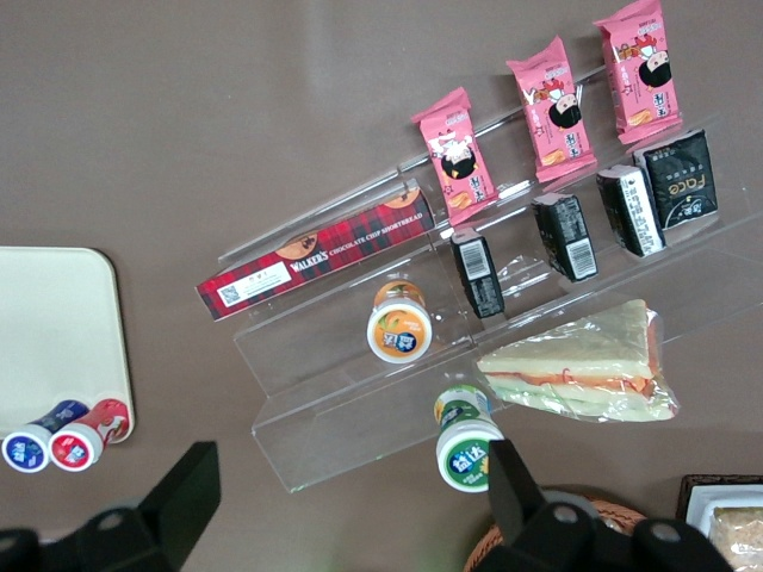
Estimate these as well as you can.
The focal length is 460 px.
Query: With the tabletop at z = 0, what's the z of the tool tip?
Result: The fingertips are 0.401 m off the tabletop.
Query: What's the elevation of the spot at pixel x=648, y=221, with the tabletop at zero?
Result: Measured up from the tabletop, the spot at pixel x=648, y=221 is at 0.144 m.
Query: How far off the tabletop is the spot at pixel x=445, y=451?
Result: Measured up from the tabletop, the spot at pixel x=445, y=451 is at 0.232 m.
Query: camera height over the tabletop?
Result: The lens's height over the tabletop is 0.537 m.
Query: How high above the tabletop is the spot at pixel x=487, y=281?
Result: Measured up from the tabletop, the spot at pixel x=487, y=281 is at 0.144 m.
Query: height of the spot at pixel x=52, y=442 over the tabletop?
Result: The spot at pixel x=52, y=442 is 0.088 m above the tabletop.
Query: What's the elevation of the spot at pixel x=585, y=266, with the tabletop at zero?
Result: The spot at pixel x=585, y=266 is 0.144 m above the tabletop.
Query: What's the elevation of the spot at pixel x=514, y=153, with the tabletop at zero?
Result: The spot at pixel x=514, y=153 is 0.000 m above the tabletop.
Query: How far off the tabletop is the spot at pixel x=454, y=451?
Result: Measured up from the tabletop, the spot at pixel x=454, y=451 is at 0.233 m.
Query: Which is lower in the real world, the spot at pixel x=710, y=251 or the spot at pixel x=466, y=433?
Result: Of the spot at pixel x=710, y=251 and the spot at pixel x=466, y=433, the spot at pixel x=710, y=251 is lower.
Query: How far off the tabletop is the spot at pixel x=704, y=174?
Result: Measured up from the tabletop, the spot at pixel x=704, y=174 is at 0.120 m.
